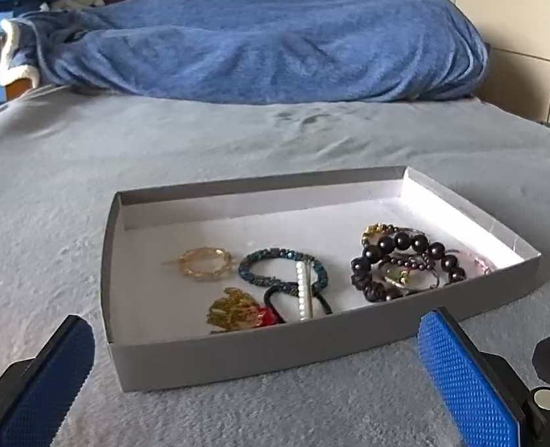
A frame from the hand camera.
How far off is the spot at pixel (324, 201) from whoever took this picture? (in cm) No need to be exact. 39 centimeters
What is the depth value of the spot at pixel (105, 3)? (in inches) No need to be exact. 56 inches
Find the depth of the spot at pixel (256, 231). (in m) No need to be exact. 0.35 meters
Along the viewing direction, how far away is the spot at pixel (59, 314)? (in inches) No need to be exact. 9 inches
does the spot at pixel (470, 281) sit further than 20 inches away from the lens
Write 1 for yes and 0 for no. 0
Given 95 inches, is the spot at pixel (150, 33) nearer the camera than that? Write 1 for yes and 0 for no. 1
